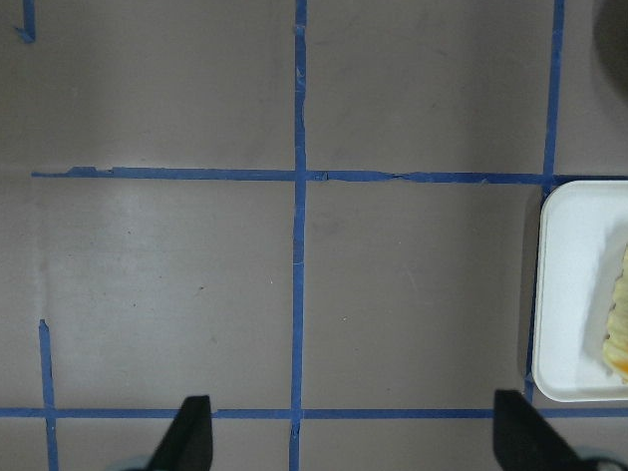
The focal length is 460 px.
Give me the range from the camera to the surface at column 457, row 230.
approximately 0.451 metres
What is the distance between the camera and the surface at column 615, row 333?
approximately 0.446 metres
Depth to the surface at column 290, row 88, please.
approximately 0.428 metres
